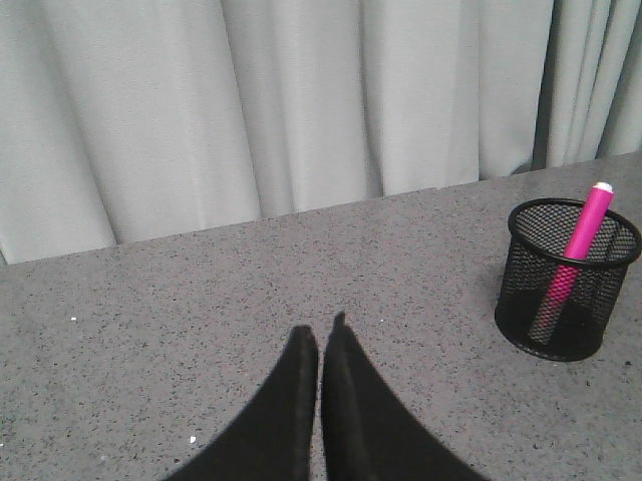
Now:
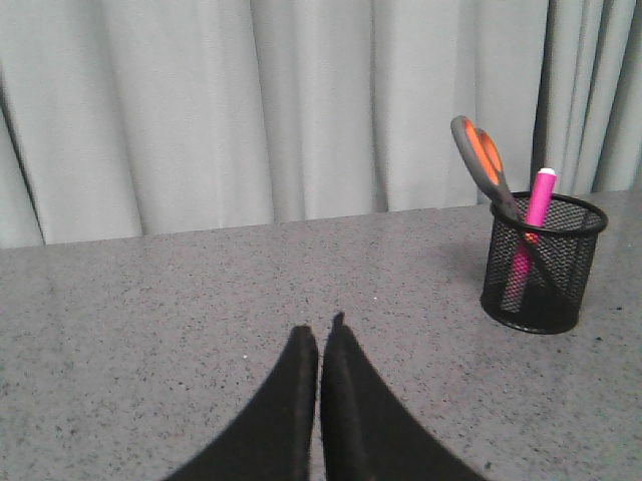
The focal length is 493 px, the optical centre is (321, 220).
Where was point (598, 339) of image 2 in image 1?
[627, 363]
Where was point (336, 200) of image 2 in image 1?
[328, 189]
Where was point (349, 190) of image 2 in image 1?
[342, 177]
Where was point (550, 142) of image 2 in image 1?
[558, 108]
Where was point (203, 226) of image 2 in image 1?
[182, 228]
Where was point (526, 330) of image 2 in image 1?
[548, 357]
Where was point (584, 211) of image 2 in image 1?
[615, 224]
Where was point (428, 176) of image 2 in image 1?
[428, 156]
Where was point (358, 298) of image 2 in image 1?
[362, 320]
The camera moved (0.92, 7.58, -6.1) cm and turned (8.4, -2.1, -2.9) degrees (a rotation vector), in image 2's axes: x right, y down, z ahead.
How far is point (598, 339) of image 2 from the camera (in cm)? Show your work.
Match in image 1: (627, 363)
Lens distortion: small
With the camera's turn undone = (627, 363) rotated by (-8.4, 2.1, 2.9) degrees = (662, 468)
Disparity in y = 468 - 339 = 129 px
Pixels from centre = 468 - 220 = 248 px
Depth = (focal length × move down - pixels from centre × move ahead) / disparity = (493 × 7.58 - 248 × (-6.1)) / 129 = (3736.94 - (-1512.8)) / 129 = 5249.74 / 129 = 40.7 cm
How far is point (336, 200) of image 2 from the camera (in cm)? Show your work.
Match in image 1: (328, 189)
Lens distortion: small
With the camera's turn undone = (328, 189) rotated by (-8.4, 2.1, 2.9) degrees = (346, 262)
Disparity in y = 262 - 200 = 62 px
Pixels from centre = 262 - 220 = 42 px
Depth = (focal length × move down - pixels from centre × move ahead) / disparity = (493 × 7.58 - 42 × (-6.1)) / 62 = (3736.94 - (-256.2)) / 62 = 3993.14 / 62 = 64.4 cm
